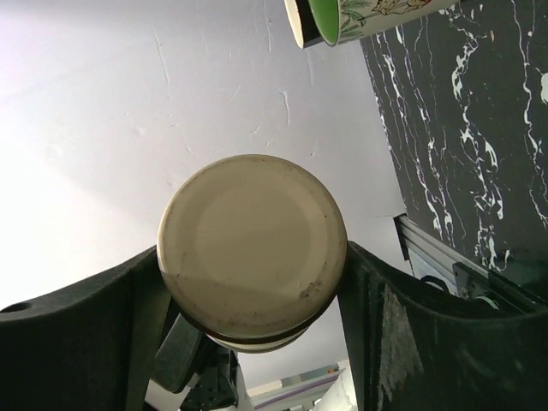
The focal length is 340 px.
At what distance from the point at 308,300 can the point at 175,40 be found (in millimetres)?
597

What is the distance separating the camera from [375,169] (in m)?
0.630

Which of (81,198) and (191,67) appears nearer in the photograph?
(191,67)

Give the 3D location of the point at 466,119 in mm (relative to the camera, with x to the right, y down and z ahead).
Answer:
(186, -87, 324)

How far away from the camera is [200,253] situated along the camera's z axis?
0.112 m

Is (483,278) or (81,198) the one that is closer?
(483,278)

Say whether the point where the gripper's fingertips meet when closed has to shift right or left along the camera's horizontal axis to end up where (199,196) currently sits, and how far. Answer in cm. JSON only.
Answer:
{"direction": "left", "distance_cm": 1.8}

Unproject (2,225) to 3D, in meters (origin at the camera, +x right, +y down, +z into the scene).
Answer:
(-0.533, 0.033, 0.653)

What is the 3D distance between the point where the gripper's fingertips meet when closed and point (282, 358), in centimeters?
65.5

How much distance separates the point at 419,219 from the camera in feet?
1.796

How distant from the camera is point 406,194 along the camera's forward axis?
0.568m

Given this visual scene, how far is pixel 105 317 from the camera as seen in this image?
0.083 m

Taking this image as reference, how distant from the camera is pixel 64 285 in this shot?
68.7cm

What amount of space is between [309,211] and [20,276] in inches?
30.96

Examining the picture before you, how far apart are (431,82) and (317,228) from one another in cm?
33.0

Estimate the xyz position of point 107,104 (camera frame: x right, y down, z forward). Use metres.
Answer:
(-0.301, -0.188, 0.601)

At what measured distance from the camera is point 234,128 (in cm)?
61.2

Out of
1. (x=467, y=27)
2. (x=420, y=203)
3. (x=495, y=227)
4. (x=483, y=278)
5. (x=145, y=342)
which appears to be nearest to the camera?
(x=145, y=342)

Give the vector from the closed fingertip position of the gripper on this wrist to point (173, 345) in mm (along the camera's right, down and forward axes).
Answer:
(-53, 66, 54)

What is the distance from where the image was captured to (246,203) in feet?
0.384

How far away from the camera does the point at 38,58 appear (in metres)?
0.581

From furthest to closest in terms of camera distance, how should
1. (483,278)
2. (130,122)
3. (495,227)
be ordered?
(130,122) → (483,278) → (495,227)

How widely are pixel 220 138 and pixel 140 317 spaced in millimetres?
539

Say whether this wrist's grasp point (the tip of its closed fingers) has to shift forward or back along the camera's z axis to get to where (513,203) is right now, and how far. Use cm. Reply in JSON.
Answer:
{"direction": "forward", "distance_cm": 14.7}

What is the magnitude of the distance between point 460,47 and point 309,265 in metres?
0.291

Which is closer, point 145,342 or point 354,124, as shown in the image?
point 145,342

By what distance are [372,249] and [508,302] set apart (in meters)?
0.322
